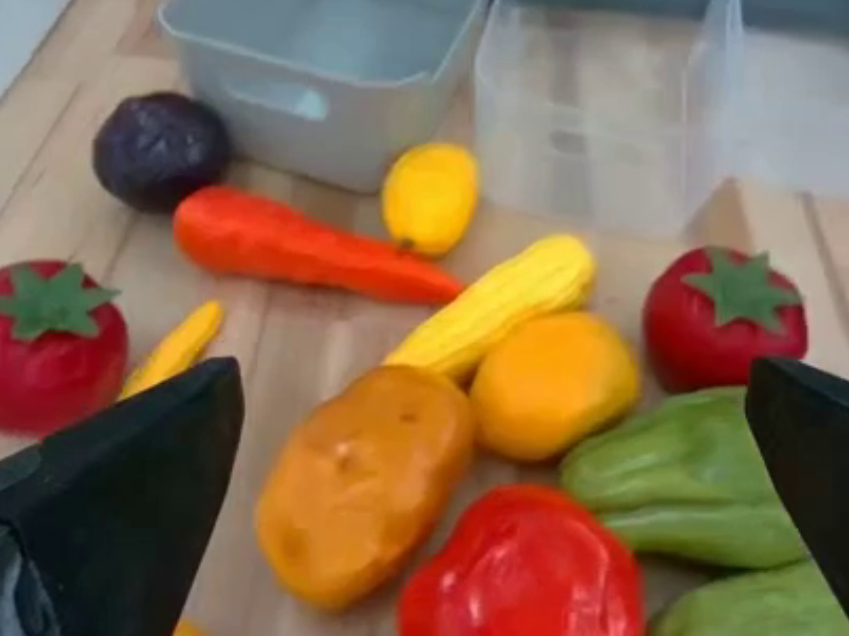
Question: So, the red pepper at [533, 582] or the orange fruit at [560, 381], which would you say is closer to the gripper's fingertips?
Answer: the red pepper

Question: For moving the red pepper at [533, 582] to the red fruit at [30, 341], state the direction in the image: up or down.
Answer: up

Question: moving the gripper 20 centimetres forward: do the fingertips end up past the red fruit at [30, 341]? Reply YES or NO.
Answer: YES

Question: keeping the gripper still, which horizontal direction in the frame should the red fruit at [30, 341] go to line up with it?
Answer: right

